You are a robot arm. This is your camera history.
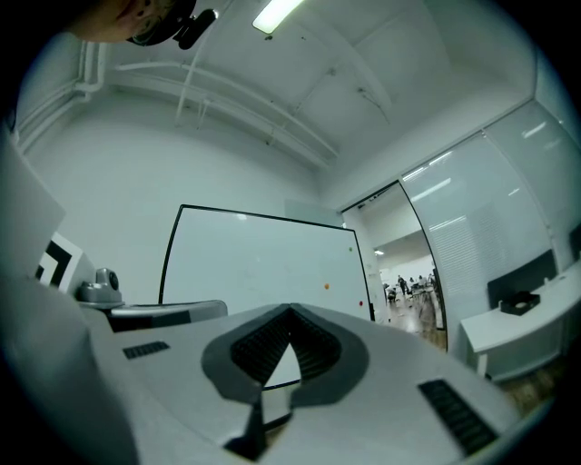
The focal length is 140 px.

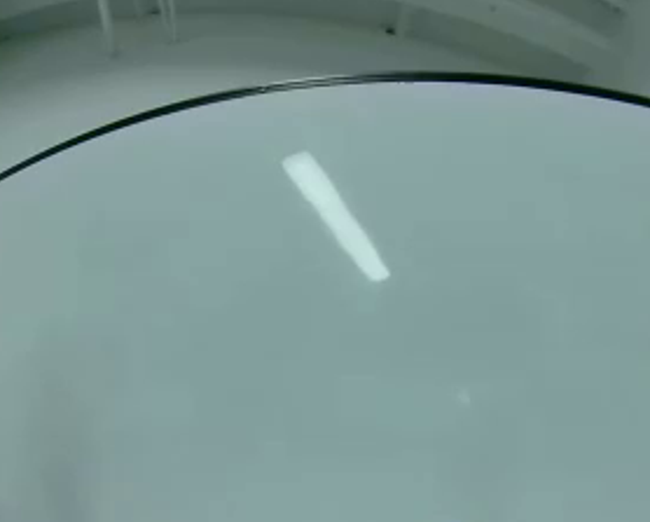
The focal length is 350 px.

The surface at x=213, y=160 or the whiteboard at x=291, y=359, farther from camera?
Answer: the surface at x=213, y=160
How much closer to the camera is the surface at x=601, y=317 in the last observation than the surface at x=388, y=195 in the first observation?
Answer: 2.73m
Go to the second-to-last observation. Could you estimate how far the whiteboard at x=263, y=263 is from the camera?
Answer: 0.66m
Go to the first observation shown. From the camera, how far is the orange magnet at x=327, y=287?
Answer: 0.75m
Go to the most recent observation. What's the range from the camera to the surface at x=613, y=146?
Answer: 0.24m
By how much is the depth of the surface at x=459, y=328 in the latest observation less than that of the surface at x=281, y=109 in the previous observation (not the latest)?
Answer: 1.25m
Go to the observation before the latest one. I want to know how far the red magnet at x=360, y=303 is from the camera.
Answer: 0.80m
